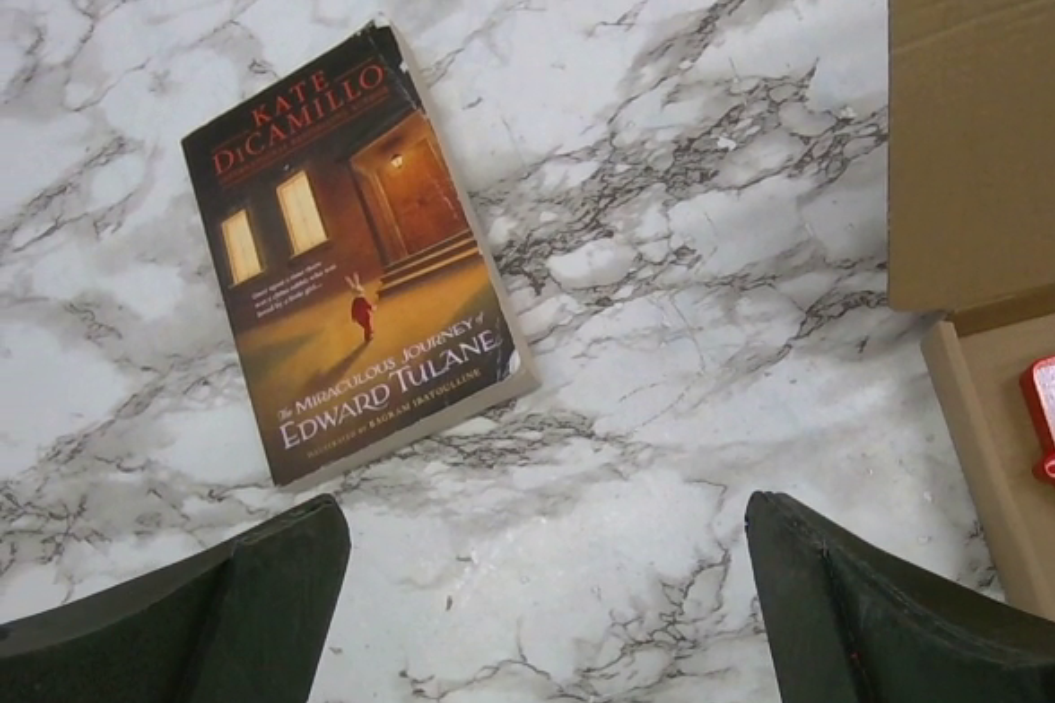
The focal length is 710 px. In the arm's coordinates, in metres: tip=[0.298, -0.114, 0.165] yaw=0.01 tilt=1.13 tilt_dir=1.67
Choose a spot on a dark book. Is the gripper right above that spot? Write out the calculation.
Dark book: at (377, 330)
Spot straight below the gripper: (626, 552)
Gap right in the image ≈ -0.107 m
Gap up in the image ≈ 0.098 m
Image right, in the arm's axes = (cos(yaw), sin(yaw)) = (cos(0.01), sin(0.01)) = (1.000, 0.010)
Image up, in the arm's axes = (-sin(yaw), cos(yaw)) = (-0.010, 1.000)
Move = gap right × image right + gap up × image up = -0.107 × (1.000, 0.010) + 0.098 × (-0.010, 1.000) = (-0.108, 0.097) m
Goal = tip + move = (0.298, -0.114) + (-0.108, 0.097) = (0.190, -0.017) m
Distance to move = √((-0.108)² + 0.097²) = 0.145 m
Lined up (within 0.02 m)? 0.145 ≥ 0.02, so no
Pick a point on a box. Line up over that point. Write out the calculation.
Box: at (1018, 79)
Spot straight below the gripper: (626, 552)
Gap right in the image ≈ 0.131 m
Gap up in the image ≈ 0.130 m
Image right, in the arm's axes = (cos(yaw), sin(yaw)) = (cos(0.01), sin(0.01)) = (1.000, 0.010)
Image up, in the arm's axes = (-sin(yaw), cos(yaw)) = (-0.010, 1.000)
Move = gap right × image right + gap up × image up = 0.131 × (1.000, 0.010) + 0.130 × (-0.010, 1.000) = (0.130, 0.131) m
Goal = tip + move = (0.298, -0.114) + (0.130, 0.131) = (0.428, 0.017) m
Distance to move = √(0.130² + 0.131²) = 0.185 m
Already lined up (within 0.02 m)? 0.185 ≥ 0.02, so no
